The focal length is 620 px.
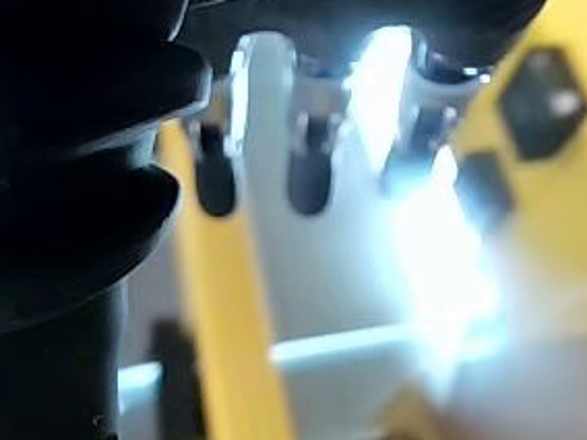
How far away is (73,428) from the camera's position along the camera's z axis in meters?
0.065

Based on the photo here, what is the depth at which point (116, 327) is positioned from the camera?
0.220 ft

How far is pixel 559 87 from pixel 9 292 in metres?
0.842

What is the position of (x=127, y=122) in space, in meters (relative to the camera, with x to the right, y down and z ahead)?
(-0.016, -0.009, 0.059)

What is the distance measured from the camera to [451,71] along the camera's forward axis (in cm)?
14.1

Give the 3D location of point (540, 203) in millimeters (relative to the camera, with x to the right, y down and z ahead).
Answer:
(317, -18, 863)

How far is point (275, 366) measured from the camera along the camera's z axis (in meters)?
0.522

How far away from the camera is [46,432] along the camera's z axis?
0.062 meters

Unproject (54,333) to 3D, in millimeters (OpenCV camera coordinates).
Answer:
(-23, 11, 59)

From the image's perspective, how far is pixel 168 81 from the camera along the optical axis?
6.3 cm

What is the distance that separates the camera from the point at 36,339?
0.189 ft

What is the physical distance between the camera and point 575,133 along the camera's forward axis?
0.801 meters

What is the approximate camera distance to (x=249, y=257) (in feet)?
1.862
